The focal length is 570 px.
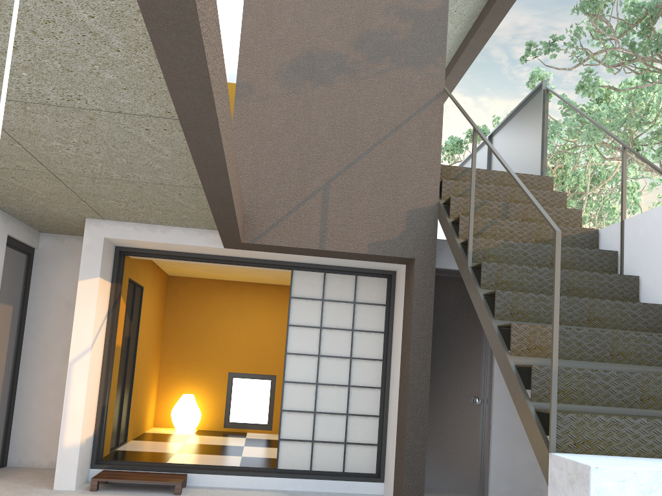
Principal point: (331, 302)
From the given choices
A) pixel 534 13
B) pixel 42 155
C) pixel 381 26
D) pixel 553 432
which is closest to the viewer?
pixel 553 432

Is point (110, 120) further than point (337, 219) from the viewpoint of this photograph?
No

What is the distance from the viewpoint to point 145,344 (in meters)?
6.68

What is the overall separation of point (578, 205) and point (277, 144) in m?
9.29

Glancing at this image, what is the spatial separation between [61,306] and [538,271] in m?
4.26

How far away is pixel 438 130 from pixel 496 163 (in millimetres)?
2062

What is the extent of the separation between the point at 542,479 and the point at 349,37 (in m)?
4.13

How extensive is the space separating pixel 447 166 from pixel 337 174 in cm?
107

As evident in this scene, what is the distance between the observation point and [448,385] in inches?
198

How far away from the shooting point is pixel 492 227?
4.29 meters

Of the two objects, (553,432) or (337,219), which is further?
(337,219)

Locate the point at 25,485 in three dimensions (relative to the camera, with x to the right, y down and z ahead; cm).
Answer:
(-244, 146, 455)

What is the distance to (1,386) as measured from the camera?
16.5 feet

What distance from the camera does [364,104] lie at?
4.77 meters

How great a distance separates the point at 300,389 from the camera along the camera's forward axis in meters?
5.24

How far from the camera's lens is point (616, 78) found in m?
16.7

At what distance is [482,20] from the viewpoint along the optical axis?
643cm

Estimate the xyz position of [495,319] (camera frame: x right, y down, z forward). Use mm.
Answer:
(995, 106, 3452)

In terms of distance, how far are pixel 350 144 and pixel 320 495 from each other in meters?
2.99

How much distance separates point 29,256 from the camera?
534 cm

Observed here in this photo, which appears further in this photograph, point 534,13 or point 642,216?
point 534,13

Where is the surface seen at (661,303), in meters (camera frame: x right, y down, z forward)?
(2.11, 0.01, 3.65)

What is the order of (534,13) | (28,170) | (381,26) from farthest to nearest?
(534,13), (381,26), (28,170)
